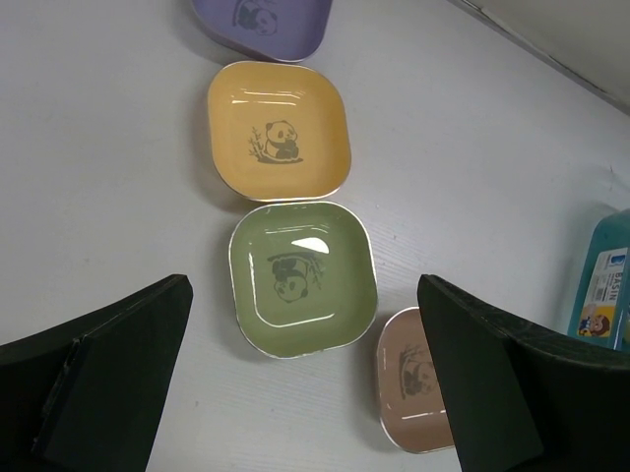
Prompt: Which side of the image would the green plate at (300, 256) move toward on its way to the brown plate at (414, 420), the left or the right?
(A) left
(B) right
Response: B

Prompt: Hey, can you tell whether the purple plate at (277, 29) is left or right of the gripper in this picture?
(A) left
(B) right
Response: A

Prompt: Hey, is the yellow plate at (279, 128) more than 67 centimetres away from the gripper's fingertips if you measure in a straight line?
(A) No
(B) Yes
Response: A

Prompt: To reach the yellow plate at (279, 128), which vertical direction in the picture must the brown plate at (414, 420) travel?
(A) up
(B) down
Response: A

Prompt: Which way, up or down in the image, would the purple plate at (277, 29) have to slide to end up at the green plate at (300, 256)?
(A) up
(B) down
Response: B

